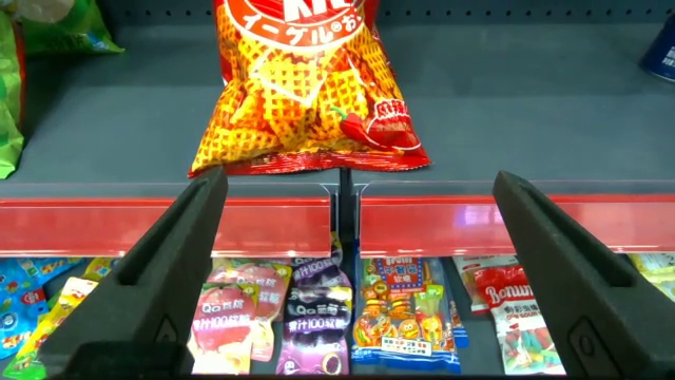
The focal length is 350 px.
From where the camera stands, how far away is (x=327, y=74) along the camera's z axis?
0.640ft

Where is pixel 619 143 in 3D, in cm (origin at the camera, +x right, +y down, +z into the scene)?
(21.3, -3.9, 25.7)

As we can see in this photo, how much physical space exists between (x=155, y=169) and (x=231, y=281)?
455 millimetres

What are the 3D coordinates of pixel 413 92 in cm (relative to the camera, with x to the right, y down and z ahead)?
(6.9, -9.2, 30.9)

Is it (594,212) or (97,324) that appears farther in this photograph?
(594,212)

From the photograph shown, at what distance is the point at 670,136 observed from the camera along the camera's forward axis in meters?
0.264

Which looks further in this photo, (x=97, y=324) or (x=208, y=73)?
(x=208, y=73)

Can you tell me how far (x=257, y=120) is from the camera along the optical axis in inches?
7.83

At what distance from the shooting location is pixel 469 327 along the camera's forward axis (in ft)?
1.951

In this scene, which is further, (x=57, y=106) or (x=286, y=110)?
(x=57, y=106)

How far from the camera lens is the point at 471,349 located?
57.2 cm

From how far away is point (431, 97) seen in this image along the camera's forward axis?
301 millimetres

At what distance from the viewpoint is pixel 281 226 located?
22.5 cm

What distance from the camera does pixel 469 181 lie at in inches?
8.67

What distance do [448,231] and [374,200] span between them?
5.4cm

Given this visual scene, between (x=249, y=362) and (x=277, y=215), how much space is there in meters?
0.451

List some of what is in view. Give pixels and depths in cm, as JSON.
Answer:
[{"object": "red snack bag", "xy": [311, 95], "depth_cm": 19.5}]

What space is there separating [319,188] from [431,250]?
8.6 centimetres
